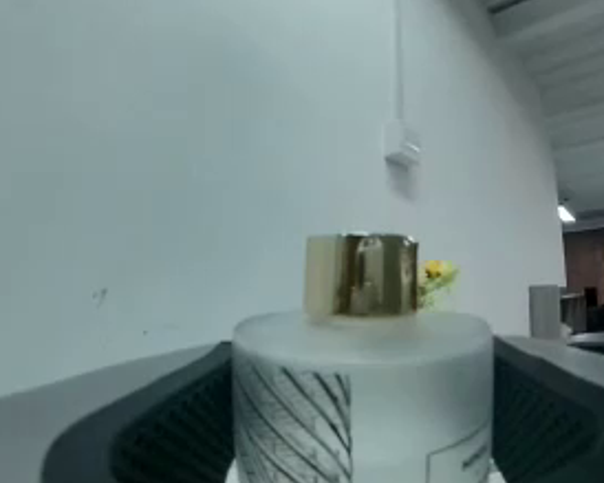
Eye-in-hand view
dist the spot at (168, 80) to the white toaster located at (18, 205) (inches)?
No white toaster in view, so I can't say.
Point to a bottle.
(358, 473)
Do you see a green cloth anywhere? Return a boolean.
false
